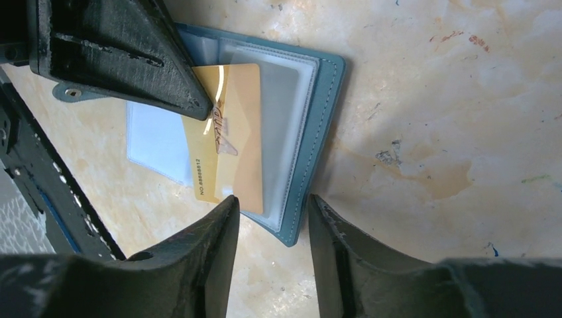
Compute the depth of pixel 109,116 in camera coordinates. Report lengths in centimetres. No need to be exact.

roughly 24 centimetres

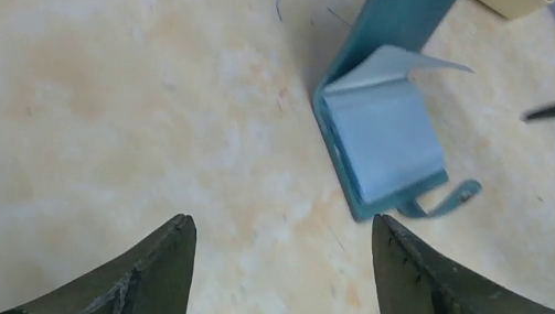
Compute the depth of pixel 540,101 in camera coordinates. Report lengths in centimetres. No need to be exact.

roughly 50 centimetres

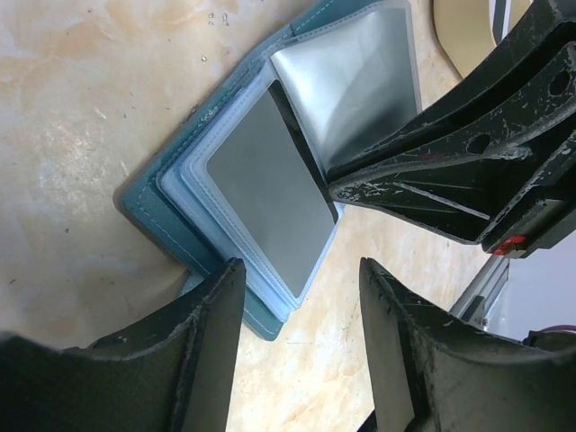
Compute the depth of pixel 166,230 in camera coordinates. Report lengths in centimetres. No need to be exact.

roughly 13 centimetres

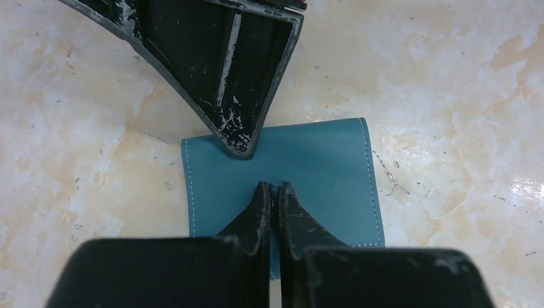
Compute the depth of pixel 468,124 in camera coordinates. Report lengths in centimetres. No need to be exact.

roughly 17 centimetres

